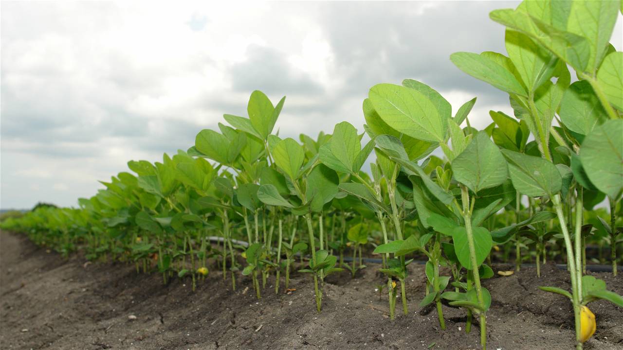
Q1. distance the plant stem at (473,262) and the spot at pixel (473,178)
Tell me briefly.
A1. roughly 2.2 inches

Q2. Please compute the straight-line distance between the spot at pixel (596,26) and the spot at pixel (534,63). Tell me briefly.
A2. Around 1.6 inches, point to point.

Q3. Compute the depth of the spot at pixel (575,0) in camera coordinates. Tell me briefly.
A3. The spot at pixel (575,0) sits about 12.5 inches away.

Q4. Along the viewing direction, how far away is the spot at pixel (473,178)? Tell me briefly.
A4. 13.7 inches or so.

